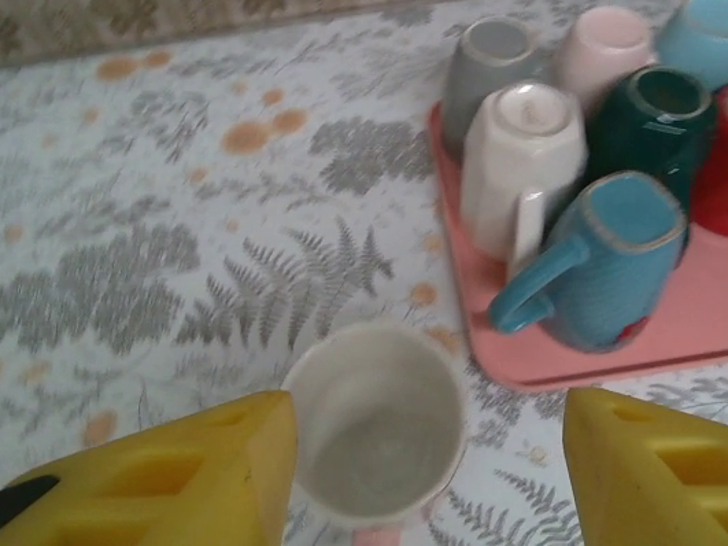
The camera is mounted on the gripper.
Would panning the wrist camera slightly left bring the cream mug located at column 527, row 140 nearer the image centre?
A. no
B. yes
A. no
If an object at the centre and the cream mug were listed from right to left, would the cream mug be listed before or after the centre object?
A. after
B. before
B. before
